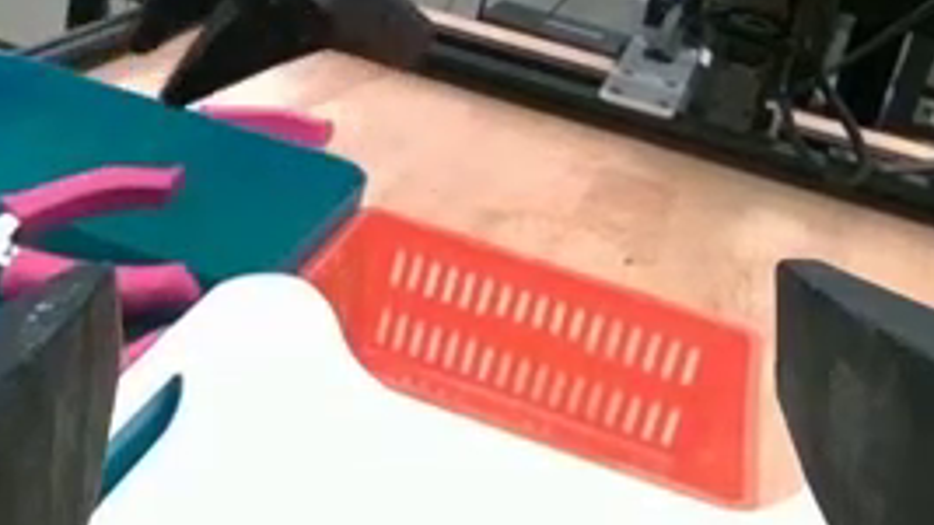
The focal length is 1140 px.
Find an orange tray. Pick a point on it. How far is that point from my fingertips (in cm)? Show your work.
Where the fingertips would meet: pixel (440, 301), depth ≈ 11.0 cm
Orange tray: pixel (491, 334), depth ≈ 44.8 cm
Forward = object depth - fingertip depth = 44.8 - 11.0 = 33.8 cm
Right of the fingertips ≈ 5.2 cm
Down from the fingertips ≈ 7.2 cm
Distance = sqrt(forward^2 + right^2 + down^2) = sqrt(33.8^2 + 5.2^2 + 7.2^2) = 34.9 cm
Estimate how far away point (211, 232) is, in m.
0.480
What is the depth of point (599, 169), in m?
0.725
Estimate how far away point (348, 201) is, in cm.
44.9
